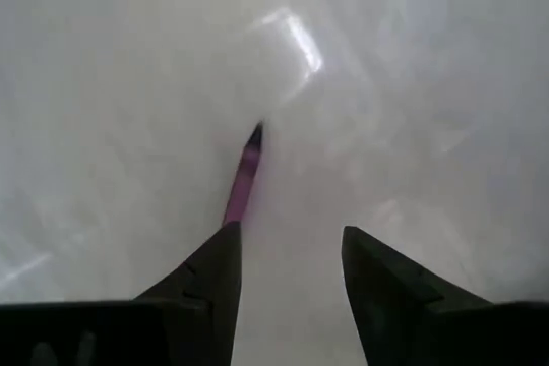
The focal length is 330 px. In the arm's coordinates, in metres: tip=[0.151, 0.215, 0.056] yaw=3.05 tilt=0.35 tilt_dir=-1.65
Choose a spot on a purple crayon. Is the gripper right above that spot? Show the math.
Purple crayon: pixel (242, 186)
Going straight down, the gripper lands at: (287, 225)
Gap right in the picture ~ -0.021 m
Gap up in the picture ~ 0.017 m
Picture right, in the arm's axes = (cos(yaw), sin(yaw)) = (cos(3.05), sin(3.05)) = (-0.996, 0.091)
Picture up, in the arm's axes = (-sin(yaw), cos(yaw)) = (-0.091, -0.996)
Move = gap right * picture right + gap up * picture up = -0.021 * (-0.996, 0.091) + 0.017 * (-0.091, -0.996) = (0.019, -0.019) m
Goal = tip + move = (0.151, 0.215) + (0.019, -0.019) = (0.170, 0.196) m
Length of the move = sqrt(0.019**2 + (-0.019)**2) = 0.027 m
Lined up (within 0.02 m)? 0.027 >= 0.02, so no
